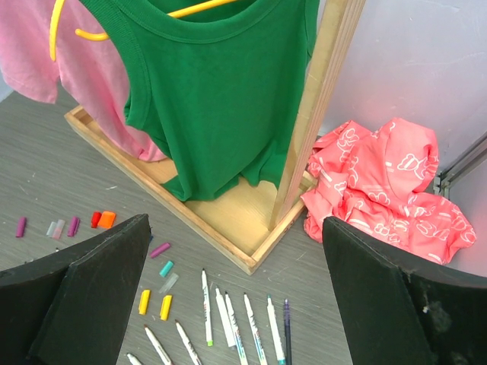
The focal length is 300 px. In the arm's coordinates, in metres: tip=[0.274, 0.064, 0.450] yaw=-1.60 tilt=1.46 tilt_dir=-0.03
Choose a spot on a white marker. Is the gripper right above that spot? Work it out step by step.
White marker: at (203, 274)
Where the gripper would land: (229, 334)
Offset right in the image ≈ -0.051 m
Offset up in the image ≈ 0.103 m
Image right, in the arm's axes = (cos(yaw), sin(yaw)) = (cos(-1.60), sin(-1.60)) = (-0.029, -1.000)
Image up, in the arm's axes = (-sin(yaw), cos(yaw)) = (1.000, -0.029)
Move = offset right · image right + offset up · image up = -0.051 · (-0.029, -1.000) + 0.103 · (1.000, -0.029) = (0.104, 0.048) m
Target = tip + move = (0.274, 0.064) + (0.104, 0.048) = (0.378, 0.112) m
Length of the move = √(0.104² + 0.048²) = 0.115 m
Lined up (within 0.02 m)? 0.115 ≥ 0.02, so no
